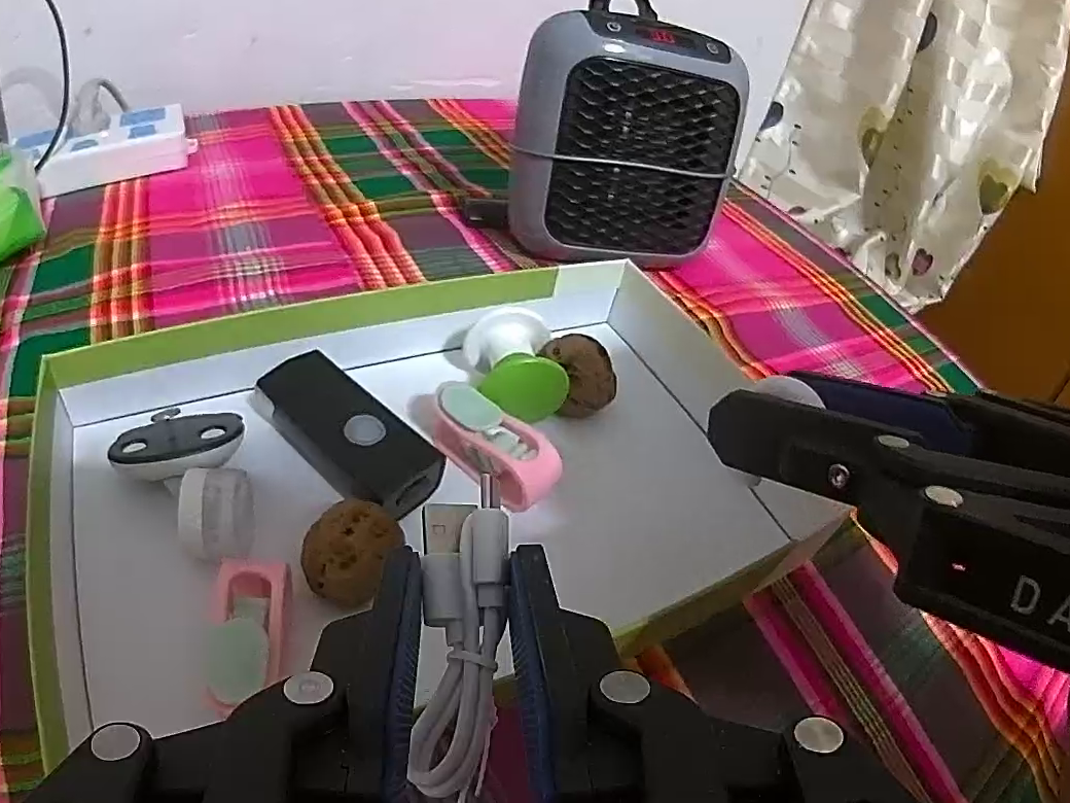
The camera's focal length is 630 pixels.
**If you read the image row by row starting at the bottom edge, which of the grey heater or the pink clip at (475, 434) comes up first?
[1] the grey heater
[2] the pink clip**
[2] the pink clip

**Sorting by position in the frame with the lowest in the image listed first, which of the grey heater or the pink clip comes first?
[1] the grey heater
[2] the pink clip**
[2] the pink clip

